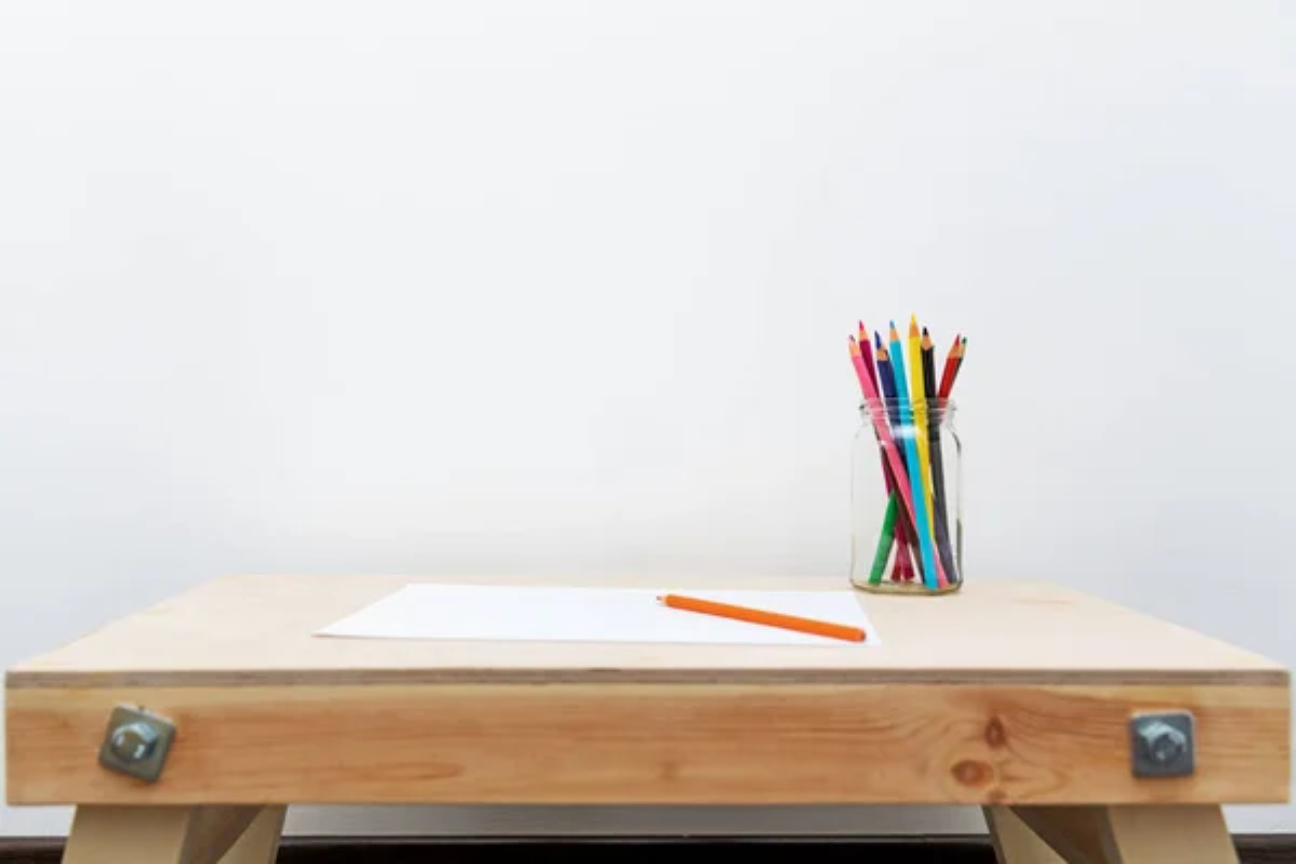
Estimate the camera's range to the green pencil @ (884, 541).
That's 94.2 cm.
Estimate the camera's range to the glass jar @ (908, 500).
That's 92.6 cm.
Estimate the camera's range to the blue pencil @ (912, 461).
That's 92.3 cm.
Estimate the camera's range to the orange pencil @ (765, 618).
That's 83.4 cm.
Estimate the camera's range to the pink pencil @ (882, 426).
That's 93.3 cm.
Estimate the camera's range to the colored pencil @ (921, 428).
That's 92.8 cm.
